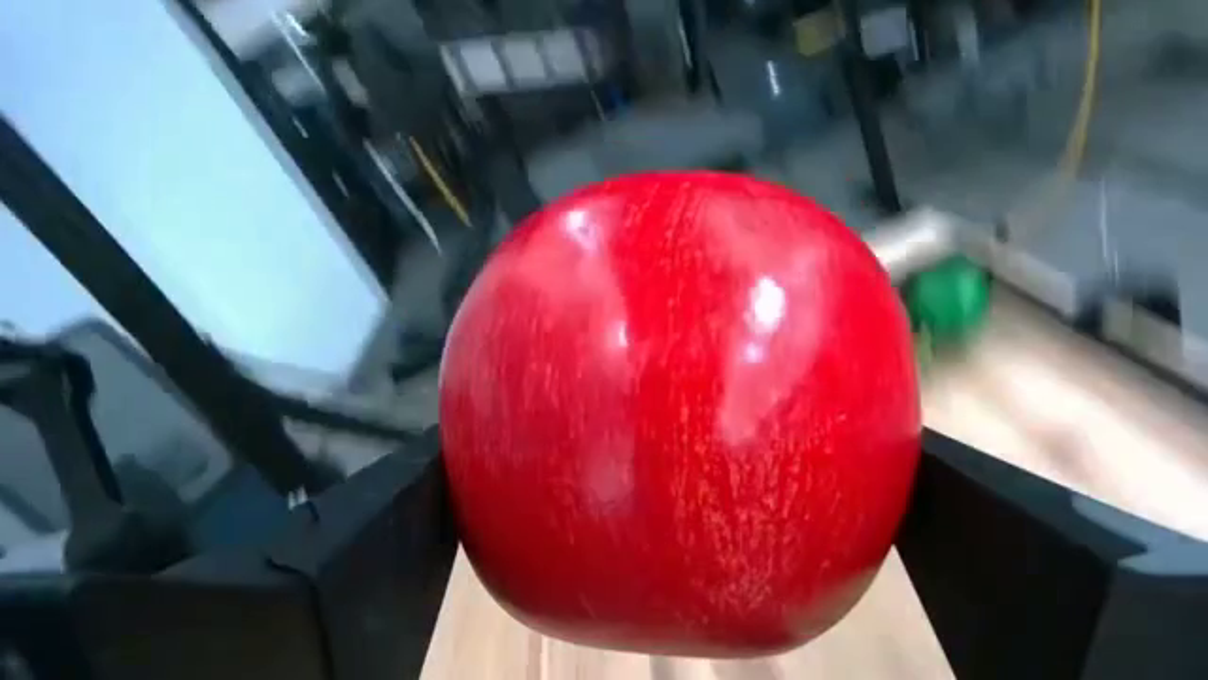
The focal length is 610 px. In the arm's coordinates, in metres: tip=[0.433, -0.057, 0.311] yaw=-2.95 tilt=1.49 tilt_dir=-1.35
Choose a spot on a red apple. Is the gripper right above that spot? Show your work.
Red apple: pixel (680, 416)
Where the gripper would land: (675, 444)
Error right in the picture ≈ 0.007 m
Error up in the picture ≈ -0.028 m, after correcting for the viewing angle (in raw pixels, the point is above the landing spot)
Picture right, in the arm's axes = (cos(yaw), sin(yaw)) = (cos(-2.95), sin(-2.95)) = (-0.982, -0.190)
Picture up, in the arm's axes = (-sin(yaw), cos(yaw)) = (0.190, -0.982)
Move = error right · picture right + error up · picture up = 0.007 · (-0.982, -0.190) + (-0.028) · (0.190, -0.982) = (-0.012, 0.026) m
Goal = tip + move = (0.433, -0.057) + (-0.012, 0.026) = (0.421, -0.031) m
Distance to move = √((-0.012)² + 0.026²) = 0.029 m
Lined up (within 0.02 m)? 0.029 ≥ 0.02, so no
